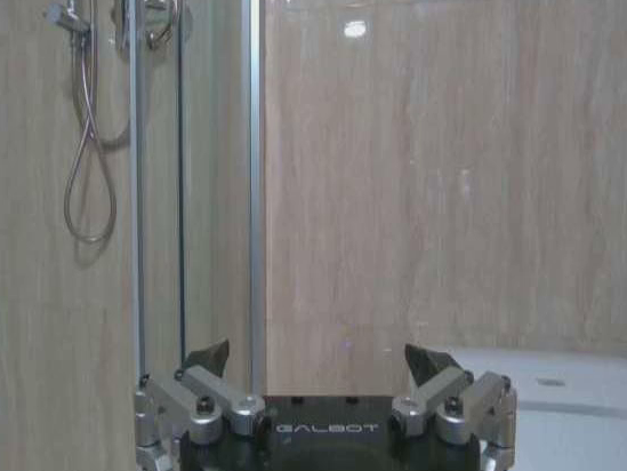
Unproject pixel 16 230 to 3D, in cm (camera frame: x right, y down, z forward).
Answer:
(-85.5, -1.1, 103.5)

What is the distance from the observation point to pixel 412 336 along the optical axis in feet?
3.025

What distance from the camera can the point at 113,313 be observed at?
100.0cm

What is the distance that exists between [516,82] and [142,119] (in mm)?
822

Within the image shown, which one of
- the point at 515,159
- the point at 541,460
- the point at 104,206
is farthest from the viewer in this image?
the point at 104,206

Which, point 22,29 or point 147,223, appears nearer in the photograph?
point 147,223

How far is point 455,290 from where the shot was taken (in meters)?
0.911

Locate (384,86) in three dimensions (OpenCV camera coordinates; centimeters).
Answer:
(17.4, -27.7, 92.4)

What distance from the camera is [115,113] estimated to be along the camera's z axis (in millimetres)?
987

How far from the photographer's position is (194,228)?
0.680 metres

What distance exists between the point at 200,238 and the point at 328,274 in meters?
0.354

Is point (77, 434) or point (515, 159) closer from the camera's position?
point (515, 159)

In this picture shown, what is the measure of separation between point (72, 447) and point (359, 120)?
1032 mm

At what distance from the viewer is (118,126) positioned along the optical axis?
0.988 metres

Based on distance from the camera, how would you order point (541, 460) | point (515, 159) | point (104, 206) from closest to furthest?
point (541, 460) → point (515, 159) → point (104, 206)

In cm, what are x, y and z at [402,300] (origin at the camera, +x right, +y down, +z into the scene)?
(21.8, 12.0, 92.4)

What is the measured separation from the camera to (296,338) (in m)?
0.959

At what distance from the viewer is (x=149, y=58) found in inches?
24.82

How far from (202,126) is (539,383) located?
72.4 centimetres

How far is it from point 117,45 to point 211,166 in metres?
0.446

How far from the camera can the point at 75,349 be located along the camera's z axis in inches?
39.88

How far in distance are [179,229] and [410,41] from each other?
646mm

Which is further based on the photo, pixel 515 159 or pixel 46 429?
pixel 46 429
